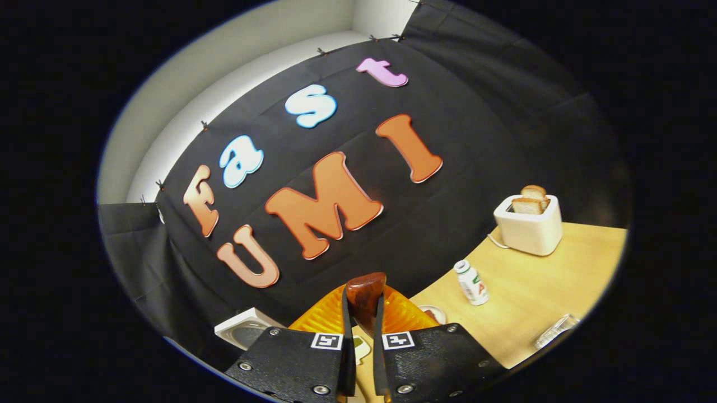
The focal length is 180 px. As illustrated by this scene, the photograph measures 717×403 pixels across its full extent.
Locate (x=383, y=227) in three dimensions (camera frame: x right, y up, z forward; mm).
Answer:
(84, -87, 630)

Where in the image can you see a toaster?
[529, 224]

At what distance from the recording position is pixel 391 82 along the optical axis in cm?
58.7

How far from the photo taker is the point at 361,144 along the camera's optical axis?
605 mm

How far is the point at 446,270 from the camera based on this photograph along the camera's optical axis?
0.651 metres

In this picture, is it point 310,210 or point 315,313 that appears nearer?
point 315,313

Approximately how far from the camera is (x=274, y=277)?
648mm

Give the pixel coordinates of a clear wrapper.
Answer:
[554, 330]

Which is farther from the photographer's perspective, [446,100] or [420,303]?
[446,100]

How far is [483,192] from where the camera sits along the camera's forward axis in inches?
24.74

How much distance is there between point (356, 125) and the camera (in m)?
0.600

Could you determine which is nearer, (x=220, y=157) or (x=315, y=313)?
(x=315, y=313)

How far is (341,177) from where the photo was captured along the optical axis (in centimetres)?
60.8

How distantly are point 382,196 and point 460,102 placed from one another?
25.00 inches

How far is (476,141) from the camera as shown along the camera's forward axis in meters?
0.608

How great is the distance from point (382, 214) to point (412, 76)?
0.725 meters

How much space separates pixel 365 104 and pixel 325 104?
15.9 cm

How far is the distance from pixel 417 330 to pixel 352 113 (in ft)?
2.342

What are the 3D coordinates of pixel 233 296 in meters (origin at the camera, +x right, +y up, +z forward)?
(-0.690, -0.556, 0.658)
